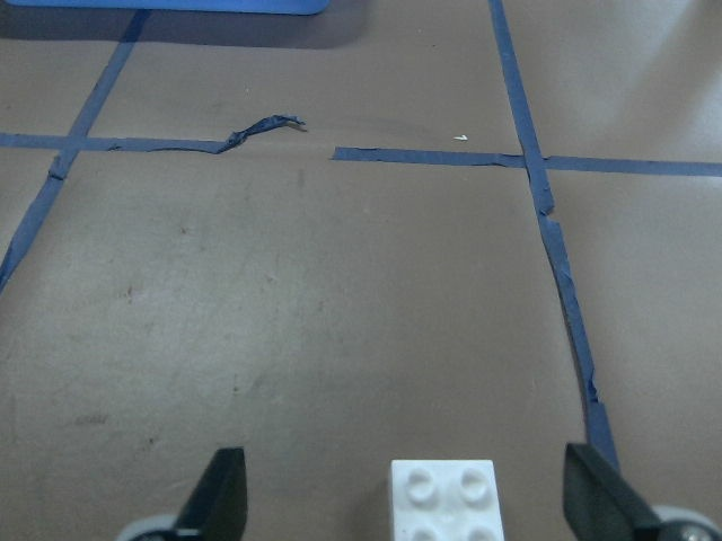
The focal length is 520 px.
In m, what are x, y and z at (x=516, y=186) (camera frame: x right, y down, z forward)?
(0.075, -0.041, 0.263)

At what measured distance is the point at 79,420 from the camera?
186mm

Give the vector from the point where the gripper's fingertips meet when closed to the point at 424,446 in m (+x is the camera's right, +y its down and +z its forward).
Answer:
(0.009, 0.004, 0.025)

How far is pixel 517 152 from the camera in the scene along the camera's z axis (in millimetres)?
279

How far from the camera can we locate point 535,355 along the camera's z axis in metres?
0.208

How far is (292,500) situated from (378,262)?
10.4cm

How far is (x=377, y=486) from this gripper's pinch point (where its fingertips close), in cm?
2.4

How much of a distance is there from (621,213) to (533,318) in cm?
8.2

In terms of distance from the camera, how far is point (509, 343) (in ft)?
0.692

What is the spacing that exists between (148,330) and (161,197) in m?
0.074

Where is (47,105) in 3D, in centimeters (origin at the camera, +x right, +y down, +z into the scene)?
(-17.8, -9.0, 28.9)

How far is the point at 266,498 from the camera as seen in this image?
0.568 ft

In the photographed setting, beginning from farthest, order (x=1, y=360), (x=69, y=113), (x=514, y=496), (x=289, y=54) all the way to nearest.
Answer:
(x=289, y=54), (x=69, y=113), (x=1, y=360), (x=514, y=496)

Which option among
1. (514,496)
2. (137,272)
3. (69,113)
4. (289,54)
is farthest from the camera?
(289,54)

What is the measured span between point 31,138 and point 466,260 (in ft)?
0.768

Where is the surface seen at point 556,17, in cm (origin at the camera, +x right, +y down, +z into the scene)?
(13.2, -17.5, 36.3)

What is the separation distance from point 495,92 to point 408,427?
21.1cm

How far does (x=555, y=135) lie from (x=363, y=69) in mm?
120

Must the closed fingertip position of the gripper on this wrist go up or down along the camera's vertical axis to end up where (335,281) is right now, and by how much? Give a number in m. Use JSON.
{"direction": "up", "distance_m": 0.054}

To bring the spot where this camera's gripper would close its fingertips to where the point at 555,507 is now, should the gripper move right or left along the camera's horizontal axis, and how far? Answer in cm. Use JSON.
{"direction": "right", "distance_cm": 5.2}

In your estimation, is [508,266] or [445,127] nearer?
[508,266]

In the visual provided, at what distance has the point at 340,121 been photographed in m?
0.289

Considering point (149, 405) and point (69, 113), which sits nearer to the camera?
point (149, 405)

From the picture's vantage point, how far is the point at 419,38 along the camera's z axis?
341mm

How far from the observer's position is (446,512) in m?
0.150

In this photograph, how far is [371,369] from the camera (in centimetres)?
20.2

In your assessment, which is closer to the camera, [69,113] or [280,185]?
[280,185]
